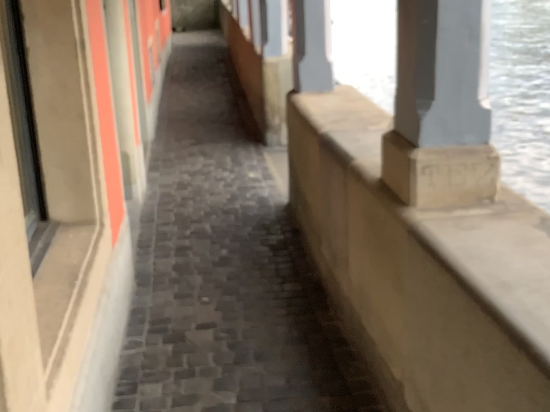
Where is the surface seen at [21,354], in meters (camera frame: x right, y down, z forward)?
(-0.51, 0.30, 1.52)

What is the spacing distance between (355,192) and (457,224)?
2.33ft

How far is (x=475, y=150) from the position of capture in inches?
94.8

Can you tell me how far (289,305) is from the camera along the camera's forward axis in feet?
11.4

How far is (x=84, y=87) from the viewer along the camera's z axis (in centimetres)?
278

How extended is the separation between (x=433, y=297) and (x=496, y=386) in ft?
1.33

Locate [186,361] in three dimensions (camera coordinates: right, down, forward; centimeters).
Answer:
(-34, 61, 296)

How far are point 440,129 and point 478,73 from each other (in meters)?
0.21

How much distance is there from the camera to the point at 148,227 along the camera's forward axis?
4.56m

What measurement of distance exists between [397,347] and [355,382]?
17.9 inches

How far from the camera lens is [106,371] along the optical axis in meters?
2.60

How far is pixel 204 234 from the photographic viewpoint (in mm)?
4417

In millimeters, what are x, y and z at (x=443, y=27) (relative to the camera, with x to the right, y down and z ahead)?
(504, -535, 2265)

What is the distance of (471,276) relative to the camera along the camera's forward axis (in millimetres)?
1879

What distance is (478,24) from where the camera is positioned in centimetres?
231

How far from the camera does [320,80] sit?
4.47 metres
